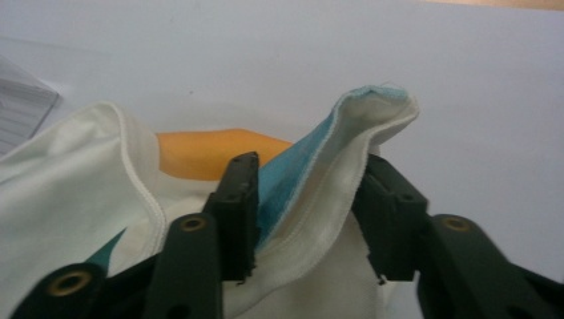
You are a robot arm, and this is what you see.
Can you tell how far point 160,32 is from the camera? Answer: About 29.2cm from the camera.
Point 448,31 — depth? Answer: 22.5cm, roughly.
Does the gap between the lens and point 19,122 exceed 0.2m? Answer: yes
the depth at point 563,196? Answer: The camera is 16.7cm from point 563,196.
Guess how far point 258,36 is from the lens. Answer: About 26.3cm.
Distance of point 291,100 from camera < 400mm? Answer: yes
